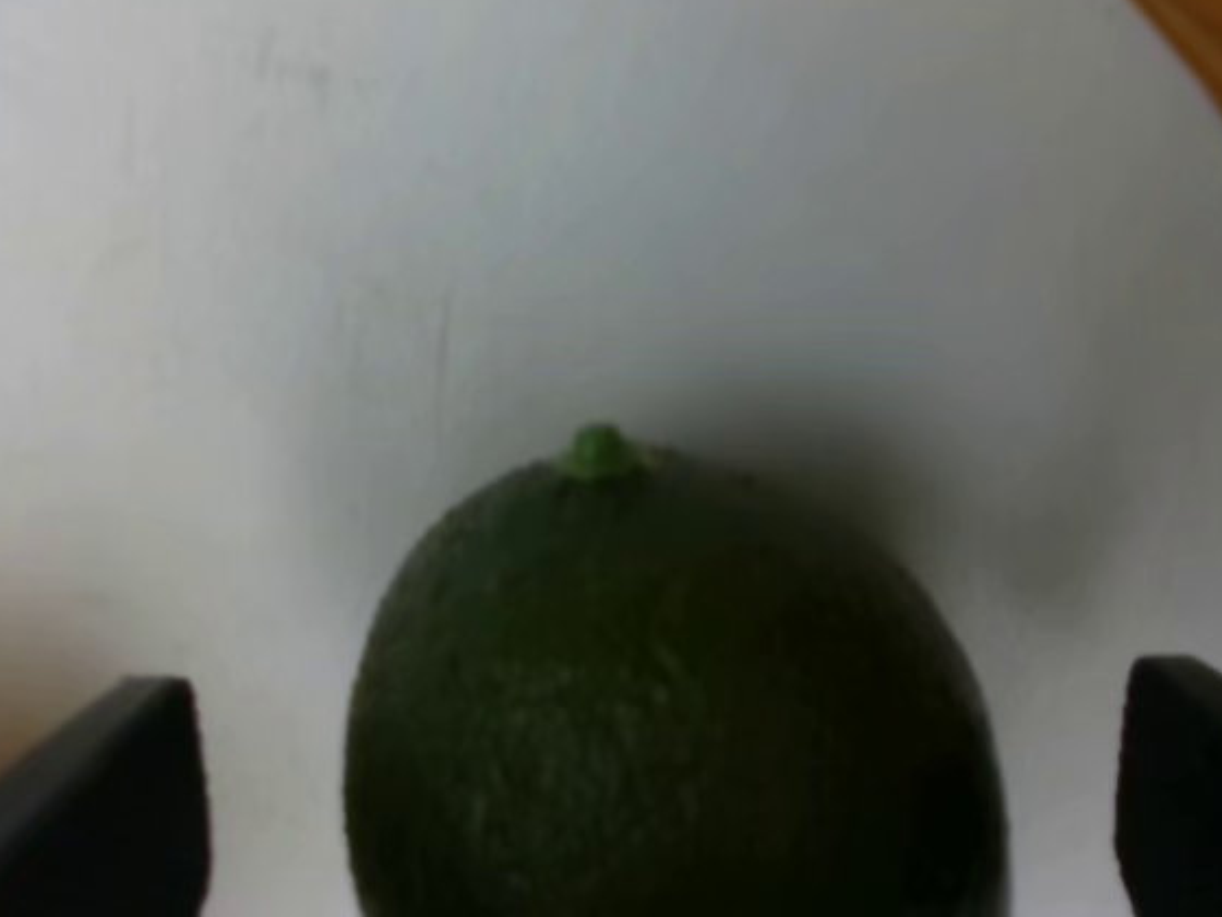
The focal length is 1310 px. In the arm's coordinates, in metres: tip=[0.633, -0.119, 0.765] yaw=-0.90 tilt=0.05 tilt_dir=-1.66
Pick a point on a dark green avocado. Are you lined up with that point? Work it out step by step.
Dark green avocado: at (675, 708)
Going straight down, the gripper lands at: (647, 569)
Gap right in the picture ≈ -0.001 m
Gap up in the picture ≈ 0.018 m (measured parallel to the ground, though from here the point appears below the landing spot)
Picture right, in the arm's axes = (cos(yaw), sin(yaw)) = (cos(-0.90), sin(-0.90)) = (0.622, -0.783)
Picture up, in the arm's axes = (-sin(yaw), cos(yaw)) = (0.783, 0.622)
Move = gap right × picture right + gap up × picture up = -0.001 × (0.622, -0.783) + 0.018 × (0.783, 0.622) = (0.013, 0.012) m
New position = tip + move = (0.633, -0.119) + (0.013, 0.012) = (0.646, -0.107) m
Distance to move = √(0.013² + 0.012²) = 0.018 m
Lined up (within 0.02 m)? 0.018 < 0.02, so yes
